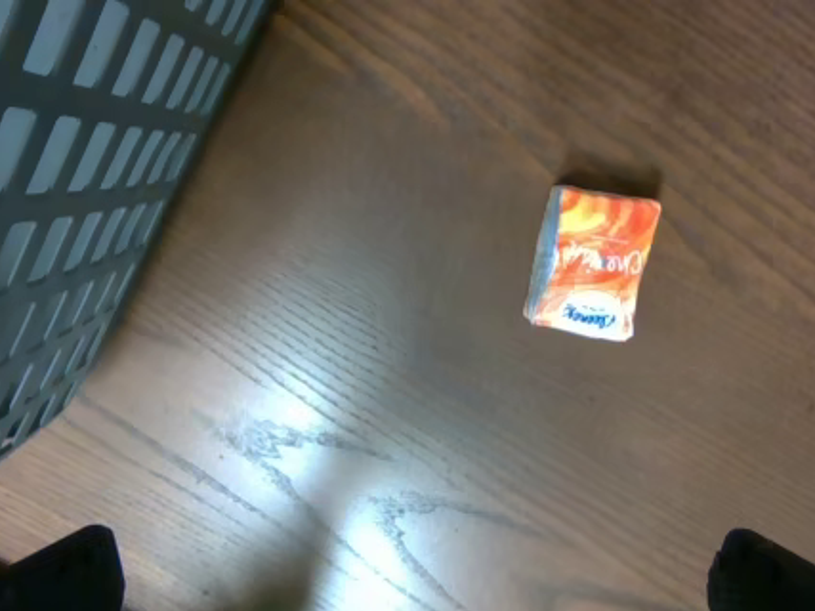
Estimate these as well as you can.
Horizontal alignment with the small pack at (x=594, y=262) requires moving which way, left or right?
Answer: I'm going with right.
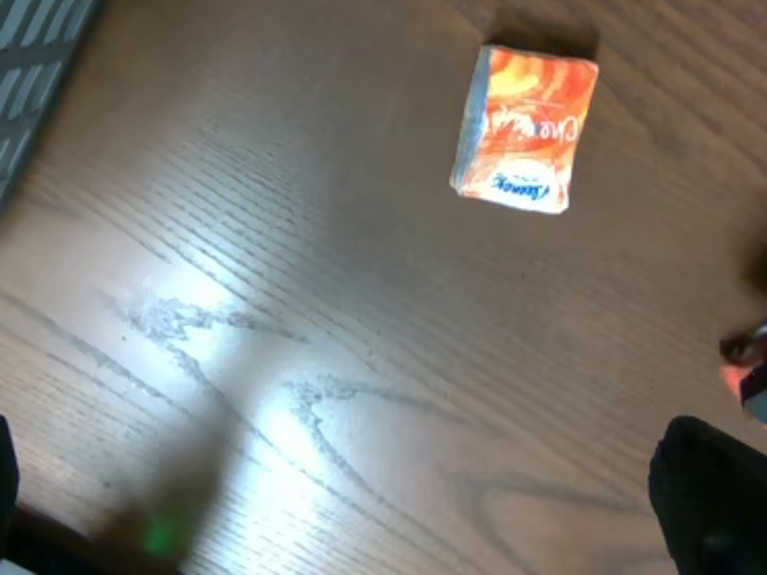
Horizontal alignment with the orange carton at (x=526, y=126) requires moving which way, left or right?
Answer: I'm going with right.
